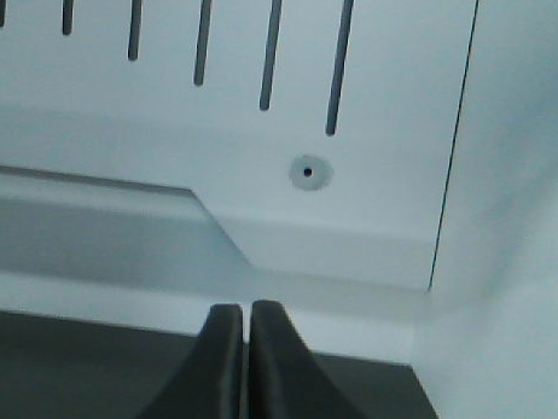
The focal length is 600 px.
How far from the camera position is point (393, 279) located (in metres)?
0.883

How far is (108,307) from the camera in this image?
92.8 cm

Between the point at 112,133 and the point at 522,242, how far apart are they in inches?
21.94

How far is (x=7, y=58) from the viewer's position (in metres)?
0.836

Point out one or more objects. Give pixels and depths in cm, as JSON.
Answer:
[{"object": "white side wall", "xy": [547, 290], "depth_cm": 57.1}]

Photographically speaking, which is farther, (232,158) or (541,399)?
(232,158)

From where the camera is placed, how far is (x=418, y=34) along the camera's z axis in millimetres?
815

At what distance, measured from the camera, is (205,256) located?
902 mm

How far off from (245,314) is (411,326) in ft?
2.795

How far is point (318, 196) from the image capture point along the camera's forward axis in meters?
0.861

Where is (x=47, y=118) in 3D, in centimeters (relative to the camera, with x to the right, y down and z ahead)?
(-33.6, -13.2, 85.1)

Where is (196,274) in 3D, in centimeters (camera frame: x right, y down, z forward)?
(-12.6, 10.1, 90.9)

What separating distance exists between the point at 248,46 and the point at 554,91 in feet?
1.292

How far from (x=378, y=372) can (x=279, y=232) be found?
251mm

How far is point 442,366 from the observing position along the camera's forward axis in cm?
79.0

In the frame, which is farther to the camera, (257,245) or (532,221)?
(257,245)

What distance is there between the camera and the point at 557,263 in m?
0.564

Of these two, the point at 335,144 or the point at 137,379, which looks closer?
the point at 137,379
